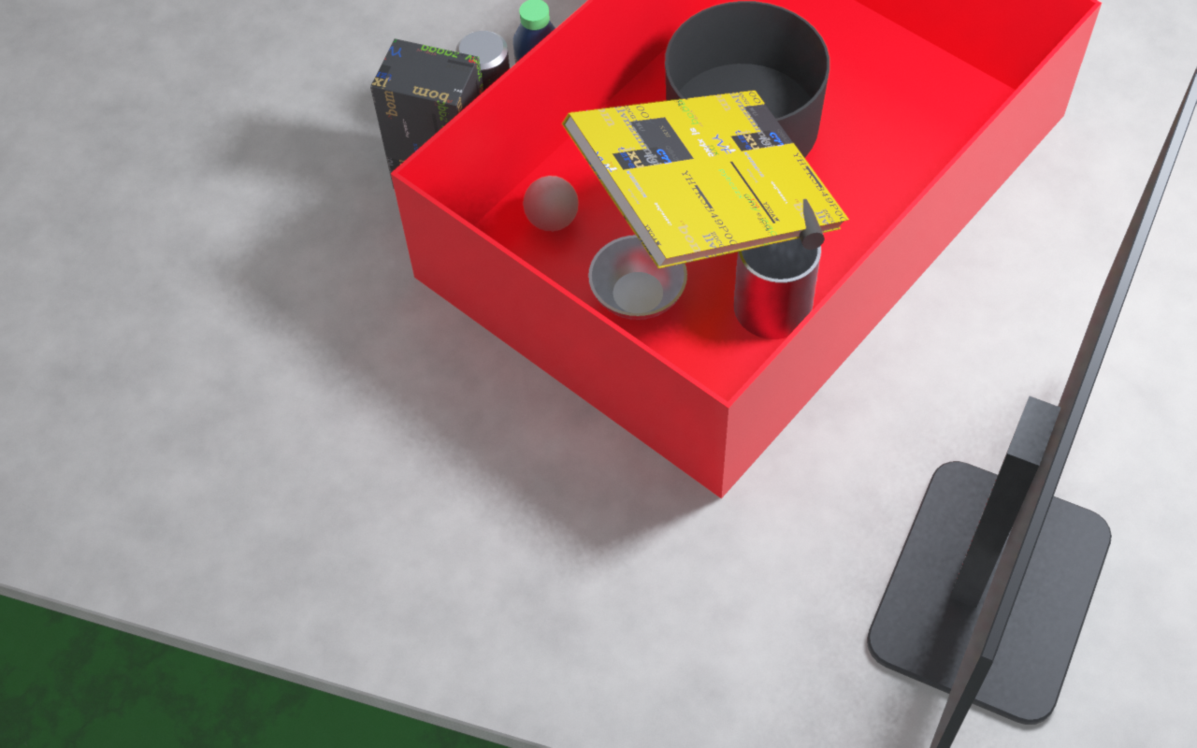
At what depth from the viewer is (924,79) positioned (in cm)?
174.2

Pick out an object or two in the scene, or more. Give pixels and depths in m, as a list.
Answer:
- monitor (1064, 554): 1.433 m
- bowl (634, 280): 1.608 m

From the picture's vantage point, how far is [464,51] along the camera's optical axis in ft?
5.272

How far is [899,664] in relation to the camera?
4.541 ft

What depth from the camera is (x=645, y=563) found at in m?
1.452

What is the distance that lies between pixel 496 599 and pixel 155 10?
0.852 m

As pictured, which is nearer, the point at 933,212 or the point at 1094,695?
the point at 1094,695

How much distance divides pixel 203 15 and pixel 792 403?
0.846 m

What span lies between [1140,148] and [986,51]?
0.194 metres

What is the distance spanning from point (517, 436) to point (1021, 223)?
1.872ft

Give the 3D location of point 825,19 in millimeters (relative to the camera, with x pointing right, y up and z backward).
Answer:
(257, 402, -1792)

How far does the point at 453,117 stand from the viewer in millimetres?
1550

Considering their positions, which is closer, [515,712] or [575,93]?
[515,712]

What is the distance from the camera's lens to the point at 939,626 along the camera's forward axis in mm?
1401

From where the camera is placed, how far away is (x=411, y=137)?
1.600m

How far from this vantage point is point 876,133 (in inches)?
67.08

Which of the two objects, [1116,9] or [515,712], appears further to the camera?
[1116,9]

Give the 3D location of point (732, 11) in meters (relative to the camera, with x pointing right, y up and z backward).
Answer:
(0.143, 0.386, -1.685)
